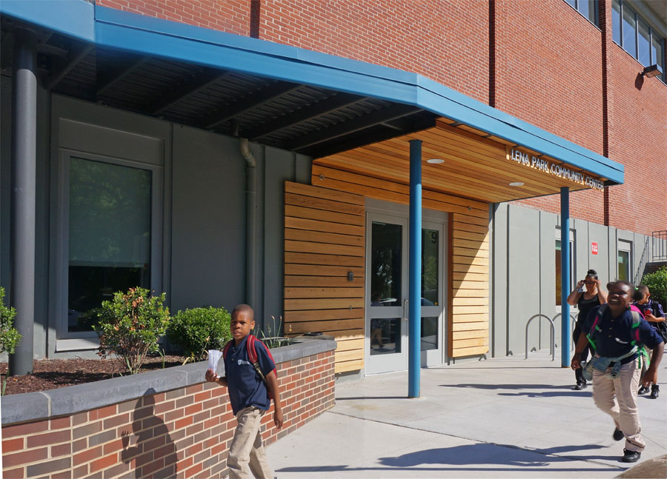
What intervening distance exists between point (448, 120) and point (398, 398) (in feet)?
11.9

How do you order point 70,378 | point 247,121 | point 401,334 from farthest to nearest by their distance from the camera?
point 401,334
point 247,121
point 70,378

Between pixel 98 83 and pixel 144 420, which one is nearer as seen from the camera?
pixel 144 420

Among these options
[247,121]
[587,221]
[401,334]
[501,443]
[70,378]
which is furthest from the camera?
[587,221]

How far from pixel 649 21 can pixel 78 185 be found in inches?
813

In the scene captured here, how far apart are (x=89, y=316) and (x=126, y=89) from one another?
246cm

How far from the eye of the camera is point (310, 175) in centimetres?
901

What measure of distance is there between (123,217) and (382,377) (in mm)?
5101

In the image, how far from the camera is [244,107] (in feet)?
22.8

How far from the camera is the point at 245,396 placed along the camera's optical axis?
13.4 ft

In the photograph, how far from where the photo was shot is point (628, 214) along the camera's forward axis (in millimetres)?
18906

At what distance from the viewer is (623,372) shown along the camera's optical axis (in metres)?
5.30

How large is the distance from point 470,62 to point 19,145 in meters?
9.80

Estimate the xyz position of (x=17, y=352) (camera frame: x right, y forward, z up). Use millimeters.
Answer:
(-2418, 4598, -862)

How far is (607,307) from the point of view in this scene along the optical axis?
18.0ft

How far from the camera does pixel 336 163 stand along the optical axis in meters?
9.05

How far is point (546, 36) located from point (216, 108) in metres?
10.4

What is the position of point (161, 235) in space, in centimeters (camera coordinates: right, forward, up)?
(-202, 707, 5)

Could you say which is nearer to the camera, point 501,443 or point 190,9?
point 501,443

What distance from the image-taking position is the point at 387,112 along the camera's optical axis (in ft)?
23.1

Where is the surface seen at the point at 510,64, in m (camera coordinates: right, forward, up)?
(3.90, 13.27, 3.88)

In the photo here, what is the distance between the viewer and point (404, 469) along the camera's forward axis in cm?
507

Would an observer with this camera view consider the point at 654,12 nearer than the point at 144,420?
No
